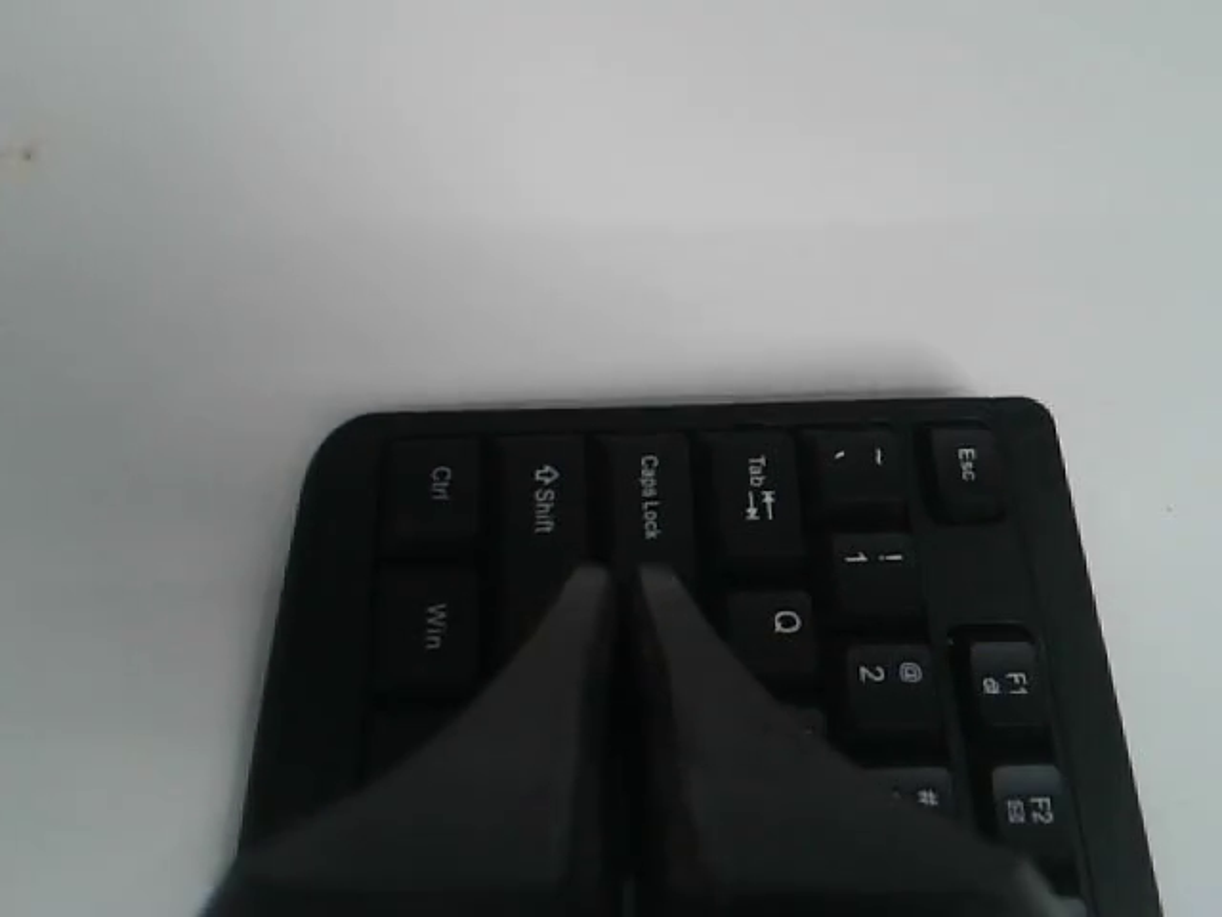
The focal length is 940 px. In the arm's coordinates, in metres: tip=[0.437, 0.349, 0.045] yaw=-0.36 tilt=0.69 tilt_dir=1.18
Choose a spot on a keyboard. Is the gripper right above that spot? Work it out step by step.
Keyboard: at (881, 553)
Spot straight below the gripper: (603, 703)
Error right in the picture: about 0.047 m
Error up in the picture: about 0.024 m
Picture right, in the arm's axes = (cos(yaw), sin(yaw)) = (cos(-0.36), sin(-0.36)) = (0.936, -0.352)
Picture up, in the arm's axes = (-sin(yaw), cos(yaw)) = (0.352, 0.936)
Move = error right * picture right + error up * picture up = 0.047 * (0.936, -0.352) + 0.024 * (0.352, 0.936) = (0.052, 0.006) m
Goal = tip + move = (0.437, 0.349) + (0.052, 0.006) = (0.489, 0.355) m
Length of the move = sqrt(0.052^2 + 0.006^2) = 0.052 m
Lined up (within 0.02 m)? 0.052 >= 0.02, so no
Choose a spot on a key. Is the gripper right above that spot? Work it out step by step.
Key: at (430, 478)
Spot straight below the gripper: (603, 703)
Error right in the picture: about -0.033 m
Error up in the picture: about 0.037 m
Picture right, in the arm's axes = (cos(yaw), sin(yaw)) = (cos(-0.36), sin(-0.36)) = (0.936, -0.352)
Picture up, in the arm's axes = (-sin(yaw), cos(yaw)) = (0.352, 0.936)
Move = error right * picture right + error up * picture up = -0.033 * (0.936, -0.352) + 0.037 * (0.352, 0.936) = (-0.018, 0.046) m
Goal = tip + move = (0.437, 0.349) + (-0.018, 0.046) = (0.419, 0.395) m
Length of the move = sqrt((-0.018)^2 + 0.046^2) = 0.049 m
Lined up (within 0.02 m)? 0.049 >= 0.02, so no
